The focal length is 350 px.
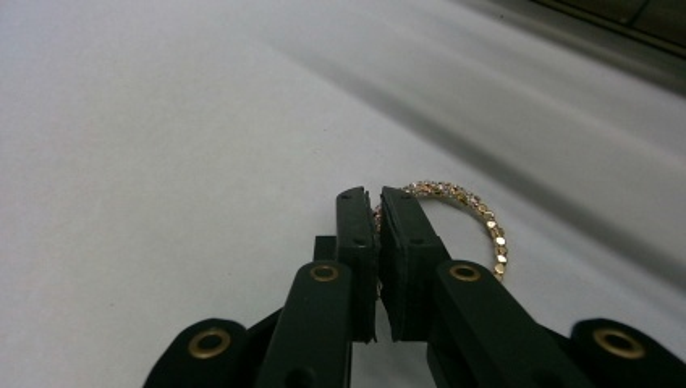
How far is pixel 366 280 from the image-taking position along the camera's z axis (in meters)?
0.077

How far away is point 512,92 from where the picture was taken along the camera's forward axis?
5.27 inches

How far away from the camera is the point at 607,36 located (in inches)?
5.54

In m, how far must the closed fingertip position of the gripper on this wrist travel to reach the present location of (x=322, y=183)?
0.024

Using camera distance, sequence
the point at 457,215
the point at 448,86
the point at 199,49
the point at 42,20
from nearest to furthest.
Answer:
the point at 457,215, the point at 448,86, the point at 199,49, the point at 42,20

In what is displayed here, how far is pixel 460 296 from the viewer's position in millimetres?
64

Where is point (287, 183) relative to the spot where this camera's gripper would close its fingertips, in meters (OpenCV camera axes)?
(-0.029, -0.012, 0.014)

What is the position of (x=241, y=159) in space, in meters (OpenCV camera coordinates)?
(-0.038, -0.014, 0.133)

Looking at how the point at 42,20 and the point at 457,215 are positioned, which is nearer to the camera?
the point at 457,215

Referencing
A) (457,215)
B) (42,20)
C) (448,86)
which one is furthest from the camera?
(42,20)

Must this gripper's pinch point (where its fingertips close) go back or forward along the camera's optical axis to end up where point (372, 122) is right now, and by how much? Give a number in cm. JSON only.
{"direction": "forward", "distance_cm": 2.2}

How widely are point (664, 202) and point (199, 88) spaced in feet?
0.576

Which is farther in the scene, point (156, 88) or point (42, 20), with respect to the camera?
point (42, 20)

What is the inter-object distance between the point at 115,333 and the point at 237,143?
0.076 meters

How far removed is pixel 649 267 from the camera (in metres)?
0.102

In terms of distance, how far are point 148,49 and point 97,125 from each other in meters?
0.045

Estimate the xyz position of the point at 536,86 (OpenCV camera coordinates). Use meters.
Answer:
(0.075, -0.042, 0.134)

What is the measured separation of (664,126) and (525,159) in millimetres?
50

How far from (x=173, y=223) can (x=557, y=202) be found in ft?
0.428

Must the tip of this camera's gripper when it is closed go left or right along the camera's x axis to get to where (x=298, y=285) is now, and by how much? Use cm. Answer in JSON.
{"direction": "left", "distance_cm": 1.7}

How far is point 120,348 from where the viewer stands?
0.108 metres

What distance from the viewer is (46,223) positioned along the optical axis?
13.0cm

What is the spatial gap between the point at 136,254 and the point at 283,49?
103mm

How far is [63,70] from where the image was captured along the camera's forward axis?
16.6cm

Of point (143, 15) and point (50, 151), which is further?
point (143, 15)

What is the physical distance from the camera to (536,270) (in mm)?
105

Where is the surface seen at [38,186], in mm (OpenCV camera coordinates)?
(-120, -3, 138)
